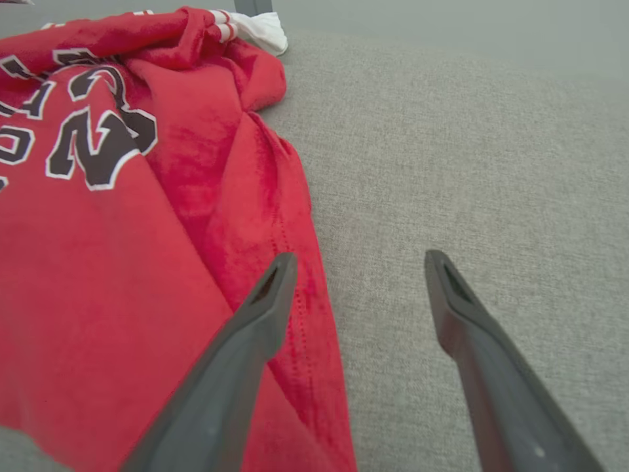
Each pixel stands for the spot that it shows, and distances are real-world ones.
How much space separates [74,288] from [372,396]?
0.437 ft

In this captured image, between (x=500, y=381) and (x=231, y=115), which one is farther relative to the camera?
(x=231, y=115)

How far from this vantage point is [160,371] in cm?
12.5

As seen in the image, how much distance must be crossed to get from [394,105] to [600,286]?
0.166 metres

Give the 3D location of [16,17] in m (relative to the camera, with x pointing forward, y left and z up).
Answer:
(0.328, 0.297, 0.217)

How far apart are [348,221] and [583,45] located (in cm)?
60.6

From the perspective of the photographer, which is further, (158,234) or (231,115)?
(231,115)

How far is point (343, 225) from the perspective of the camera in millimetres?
165

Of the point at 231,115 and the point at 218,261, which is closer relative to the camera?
the point at 218,261

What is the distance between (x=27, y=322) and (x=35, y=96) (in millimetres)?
147

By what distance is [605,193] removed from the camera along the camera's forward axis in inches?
7.03

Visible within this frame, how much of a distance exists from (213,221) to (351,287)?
7.1 cm

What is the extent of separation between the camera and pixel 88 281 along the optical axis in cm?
14.8

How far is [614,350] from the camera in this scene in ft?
0.416

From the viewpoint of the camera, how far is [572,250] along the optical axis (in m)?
0.155

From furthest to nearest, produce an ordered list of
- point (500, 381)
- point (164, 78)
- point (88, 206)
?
point (164, 78)
point (88, 206)
point (500, 381)

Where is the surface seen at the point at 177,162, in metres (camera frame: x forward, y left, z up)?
(0.168, 0.068, 0.037)

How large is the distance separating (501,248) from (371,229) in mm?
68

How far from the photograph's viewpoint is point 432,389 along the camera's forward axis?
0.122 metres

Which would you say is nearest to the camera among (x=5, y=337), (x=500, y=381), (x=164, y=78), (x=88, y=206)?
(x=500, y=381)

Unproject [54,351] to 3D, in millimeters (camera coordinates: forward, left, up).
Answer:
(133, 101, -45)

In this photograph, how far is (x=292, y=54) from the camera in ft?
0.891

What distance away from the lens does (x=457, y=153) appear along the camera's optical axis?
196mm
